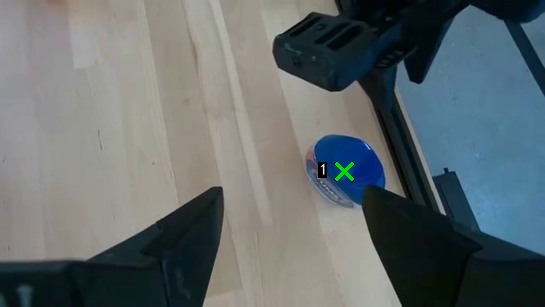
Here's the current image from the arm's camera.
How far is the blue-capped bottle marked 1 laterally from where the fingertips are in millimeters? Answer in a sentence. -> The lateral offset of the blue-capped bottle marked 1 from the gripper fingertips is 45 millimeters to the right.
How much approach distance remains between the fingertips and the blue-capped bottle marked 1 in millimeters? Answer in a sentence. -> To be level with the blue-capped bottle marked 1, the gripper must still advance 95 millimeters.
